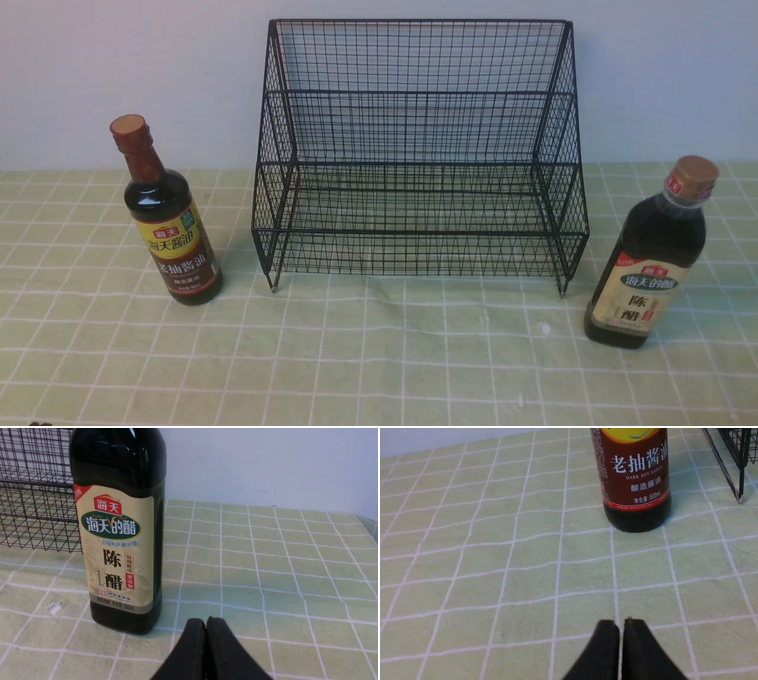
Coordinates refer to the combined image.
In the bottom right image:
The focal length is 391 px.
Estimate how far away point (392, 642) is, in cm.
30.3
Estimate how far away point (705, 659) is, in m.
0.258
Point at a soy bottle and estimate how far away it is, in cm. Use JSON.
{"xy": [637, 468], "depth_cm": 31.0}
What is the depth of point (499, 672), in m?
0.270
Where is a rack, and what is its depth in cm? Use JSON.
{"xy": [740, 455], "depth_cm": 34.6}
